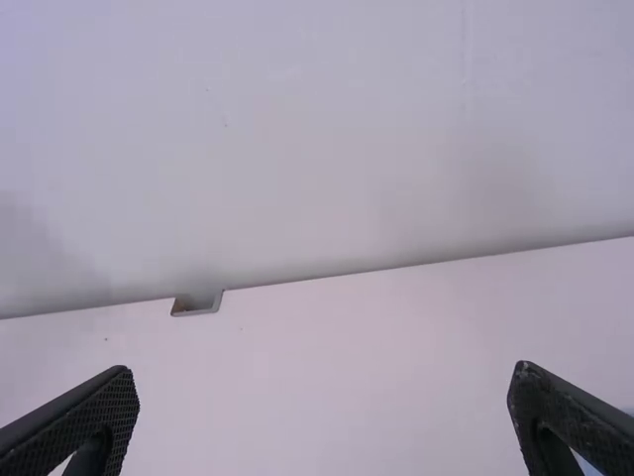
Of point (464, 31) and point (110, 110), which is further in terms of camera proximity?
point (110, 110)

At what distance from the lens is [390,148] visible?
0.36 metres

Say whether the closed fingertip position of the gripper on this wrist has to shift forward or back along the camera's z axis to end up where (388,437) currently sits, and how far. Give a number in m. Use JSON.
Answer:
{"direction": "forward", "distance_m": 0.221}

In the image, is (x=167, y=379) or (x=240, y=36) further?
(x=167, y=379)

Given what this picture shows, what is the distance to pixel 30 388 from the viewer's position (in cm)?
44.1

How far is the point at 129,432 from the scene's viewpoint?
92 millimetres

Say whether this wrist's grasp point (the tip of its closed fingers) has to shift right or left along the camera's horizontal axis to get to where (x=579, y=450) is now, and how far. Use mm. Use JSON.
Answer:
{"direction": "right", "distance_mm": 46}

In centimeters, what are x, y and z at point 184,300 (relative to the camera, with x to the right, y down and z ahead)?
(-17.4, 7.6, 50.6)

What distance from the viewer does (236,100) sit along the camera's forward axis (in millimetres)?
337

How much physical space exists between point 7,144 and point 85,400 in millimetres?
421

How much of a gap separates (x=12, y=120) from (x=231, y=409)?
0.34 m

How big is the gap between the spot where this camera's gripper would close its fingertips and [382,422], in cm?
26.4

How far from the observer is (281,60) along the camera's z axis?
1.030 ft

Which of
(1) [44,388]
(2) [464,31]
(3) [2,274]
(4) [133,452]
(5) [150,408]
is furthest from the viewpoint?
(3) [2,274]

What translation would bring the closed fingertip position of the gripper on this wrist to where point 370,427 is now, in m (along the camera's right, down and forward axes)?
(0.044, 0.120, 0.229)

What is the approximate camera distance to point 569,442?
0.07m

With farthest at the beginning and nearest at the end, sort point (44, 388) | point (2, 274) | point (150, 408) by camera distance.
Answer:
point (2, 274) → point (44, 388) → point (150, 408)

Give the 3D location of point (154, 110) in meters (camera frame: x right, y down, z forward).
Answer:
(-0.148, -0.119, 0.348)

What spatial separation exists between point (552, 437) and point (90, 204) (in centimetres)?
46.4

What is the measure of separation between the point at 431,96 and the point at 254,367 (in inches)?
11.95

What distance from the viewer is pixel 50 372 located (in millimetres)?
451

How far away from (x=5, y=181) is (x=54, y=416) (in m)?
0.46

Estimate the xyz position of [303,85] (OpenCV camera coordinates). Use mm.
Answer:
(-12, -132, 326)

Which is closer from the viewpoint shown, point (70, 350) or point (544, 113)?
point (544, 113)

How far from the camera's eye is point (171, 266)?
0.48 metres

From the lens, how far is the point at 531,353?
336mm

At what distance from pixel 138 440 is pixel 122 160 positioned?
272 millimetres
